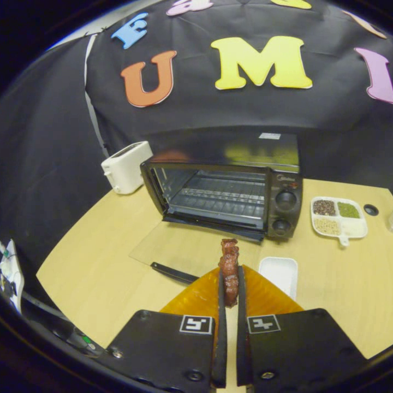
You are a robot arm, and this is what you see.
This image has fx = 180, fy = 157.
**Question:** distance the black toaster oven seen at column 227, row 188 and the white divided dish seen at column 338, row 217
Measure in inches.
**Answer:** 12.8 in

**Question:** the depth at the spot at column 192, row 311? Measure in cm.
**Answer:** 7.7 cm

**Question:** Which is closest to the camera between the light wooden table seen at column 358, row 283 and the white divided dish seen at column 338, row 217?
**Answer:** the light wooden table

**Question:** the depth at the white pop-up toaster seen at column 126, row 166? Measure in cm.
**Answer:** 63.7 cm

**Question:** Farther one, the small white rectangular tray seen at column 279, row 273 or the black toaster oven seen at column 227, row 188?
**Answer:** the black toaster oven

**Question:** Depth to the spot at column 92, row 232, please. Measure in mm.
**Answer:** 545 mm

